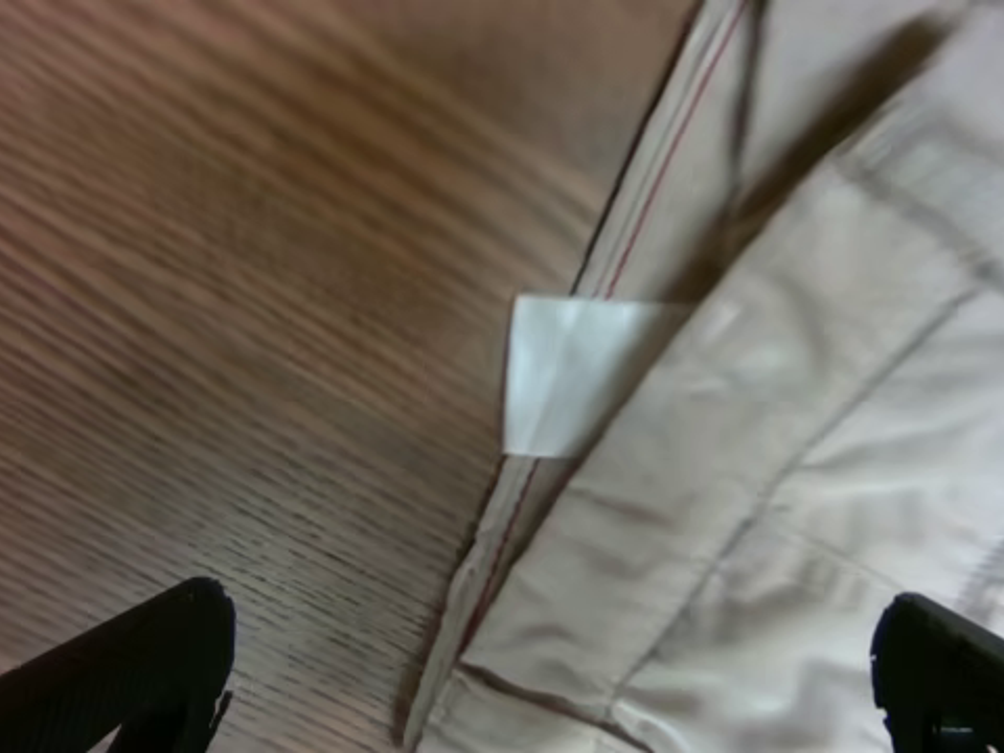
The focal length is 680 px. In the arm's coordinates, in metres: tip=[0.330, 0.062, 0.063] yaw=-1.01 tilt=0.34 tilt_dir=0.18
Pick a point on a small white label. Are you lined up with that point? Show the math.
Small white label: pixel (565, 371)
Spot straight below the gripper: (516, 480)
Error right in the image ≈ 0.011 m
Error up in the image ≈ 0.027 m
Image right, in the arm's axes = (cos(yaw), sin(yaw)) = (cos(-1.01), sin(-1.01)) = (0.532, -0.847)
Image up, in the arm's axes = (-sin(yaw), cos(yaw)) = (0.847, 0.532)
Move = error right × image right + error up × image up = 0.011 × (0.532, -0.847) + 0.027 × (0.847, 0.532) = (0.029, 0.005) m
New position = tip + move = (0.330, 0.062) + (0.029, 0.005) = (0.359, 0.067) m
Distance to move = √(0.029² + 0.005²) = 0.029 m
Lined up (within 0.02 m)? 0.029 ≥ 0.02, so no
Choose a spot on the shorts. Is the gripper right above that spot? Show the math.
Shorts: pixel (892, 398)
Spot straight below the gripper: (516, 480)
Error right in the image ≈ 0.095 m
Error up in the image ≈ 0.020 m
Image right, in the arm's axes = (cos(yaw), sin(yaw)) = (cos(-1.01), sin(-1.01)) = (0.532, -0.847)
Image up, in the arm's axes = (-sin(yaw), cos(yaw)) = (0.847, 0.532)
Move = error right × image right + error up × image up = 0.095 × (0.532, -0.847) + 0.020 × (0.847, 0.532) = (0.067, -0.070) m
New position = tip + move = (0.330, 0.062) + (0.067, -0.070) = (0.397, -0.008) m
Distance to move = √(0.067² + (-0.070)²) = 0.097 m
Lined up (within 0.02 m)? 0.097 ≥ 0.02, so no
